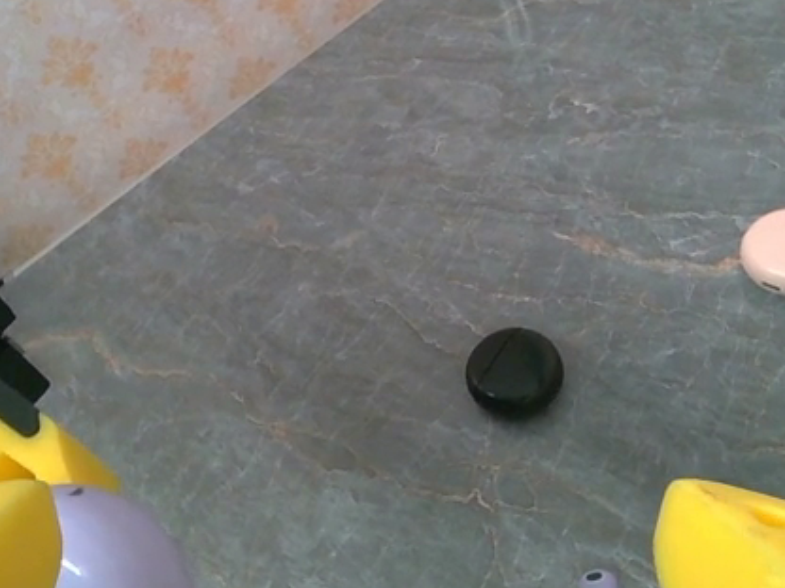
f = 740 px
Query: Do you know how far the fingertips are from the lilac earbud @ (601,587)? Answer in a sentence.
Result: The Euclidean distance from the gripper fingertips to the lilac earbud @ (601,587) is 249mm.
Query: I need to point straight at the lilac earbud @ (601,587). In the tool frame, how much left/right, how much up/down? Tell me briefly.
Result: Shift 99mm to the right and 184mm down.
